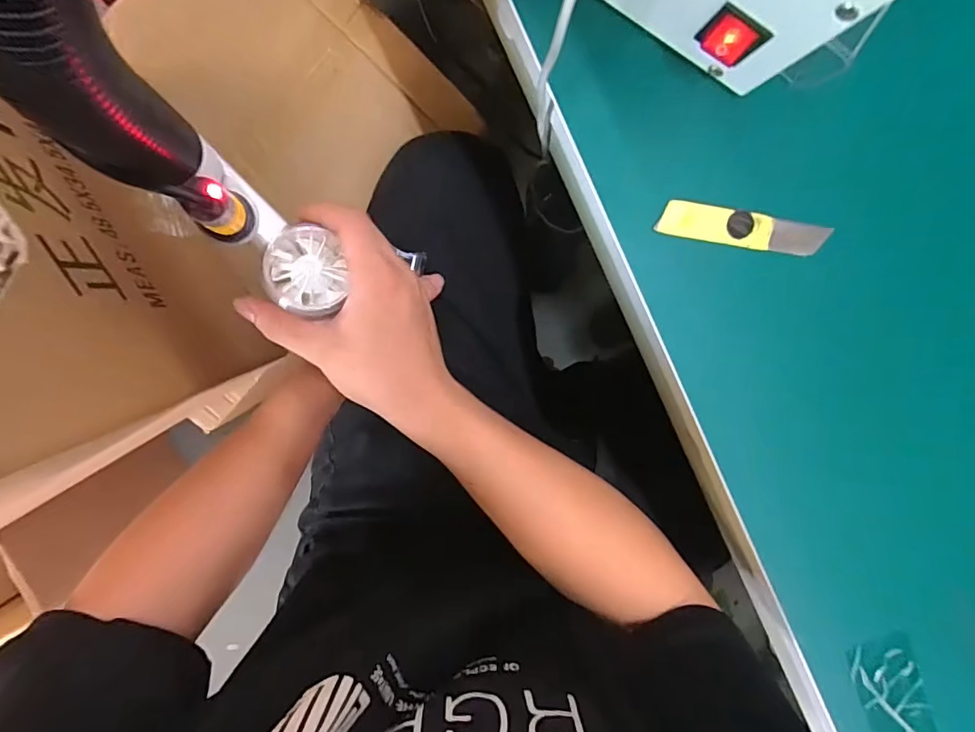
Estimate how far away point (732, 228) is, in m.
0.28
